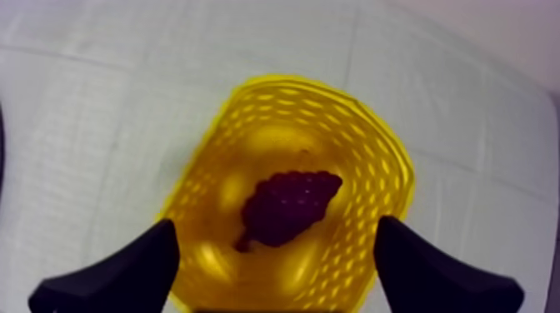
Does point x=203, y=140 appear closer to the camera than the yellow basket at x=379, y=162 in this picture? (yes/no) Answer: Yes.
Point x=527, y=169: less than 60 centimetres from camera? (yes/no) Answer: Yes.
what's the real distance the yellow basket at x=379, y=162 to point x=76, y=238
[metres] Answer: 0.324 metres.
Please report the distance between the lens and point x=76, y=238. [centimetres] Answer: 28.8 centimetres.
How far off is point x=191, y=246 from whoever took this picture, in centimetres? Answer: 29.0 centimetres.
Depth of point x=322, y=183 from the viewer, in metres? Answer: 0.306 metres.
